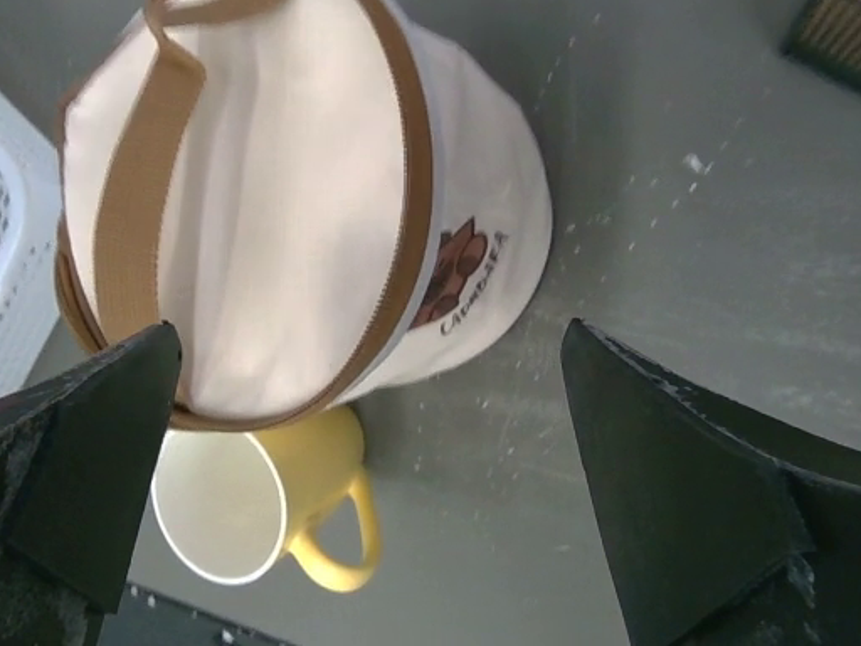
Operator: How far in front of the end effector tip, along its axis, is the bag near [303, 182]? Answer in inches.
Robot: About 2.6in.
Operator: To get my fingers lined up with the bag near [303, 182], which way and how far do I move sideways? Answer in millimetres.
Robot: Left by 21mm.
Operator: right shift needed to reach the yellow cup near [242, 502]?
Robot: No.
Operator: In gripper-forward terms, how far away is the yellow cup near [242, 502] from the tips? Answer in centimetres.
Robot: About 4.2cm.
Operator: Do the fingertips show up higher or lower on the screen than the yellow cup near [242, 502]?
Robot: Higher.
